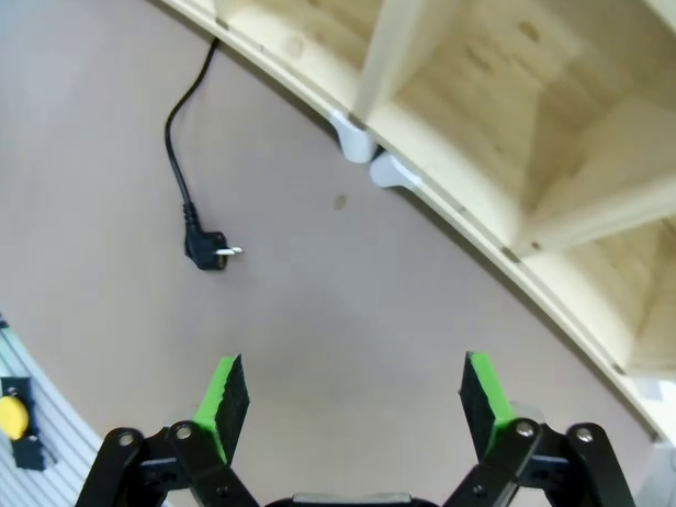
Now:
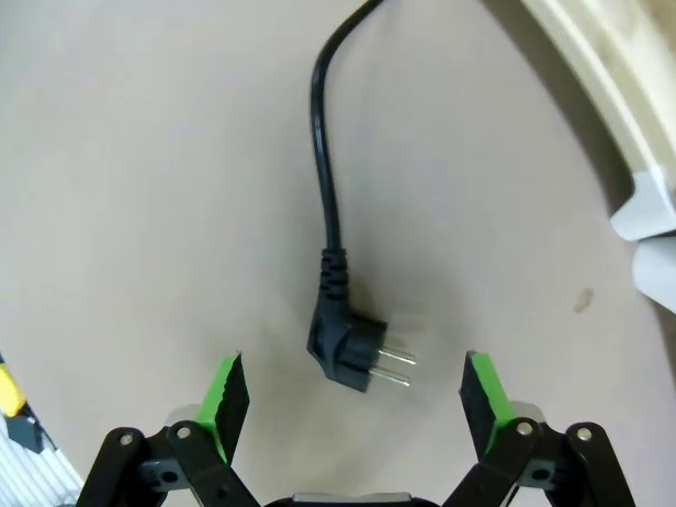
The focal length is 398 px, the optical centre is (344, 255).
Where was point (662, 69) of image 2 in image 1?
[321, 64]
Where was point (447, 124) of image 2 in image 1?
[235, 137]
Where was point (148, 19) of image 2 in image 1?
[84, 125]
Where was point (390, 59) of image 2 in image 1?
[202, 116]
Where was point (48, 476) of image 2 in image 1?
[51, 494]
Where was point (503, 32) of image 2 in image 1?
[259, 83]
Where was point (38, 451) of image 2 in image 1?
[40, 470]
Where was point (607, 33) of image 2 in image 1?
[285, 62]
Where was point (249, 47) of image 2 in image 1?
[137, 129]
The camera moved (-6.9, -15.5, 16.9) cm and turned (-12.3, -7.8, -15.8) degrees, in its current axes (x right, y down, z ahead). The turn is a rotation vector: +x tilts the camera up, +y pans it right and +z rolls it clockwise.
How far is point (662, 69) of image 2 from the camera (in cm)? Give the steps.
Match in image 1: (321, 64)
Lens distortion: too large to triangulate
Depth ≈ 12.9 cm
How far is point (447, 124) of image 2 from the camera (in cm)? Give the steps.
Match in image 1: (235, 137)
Lens distortion: too large to triangulate
Depth ≈ 20.0 cm
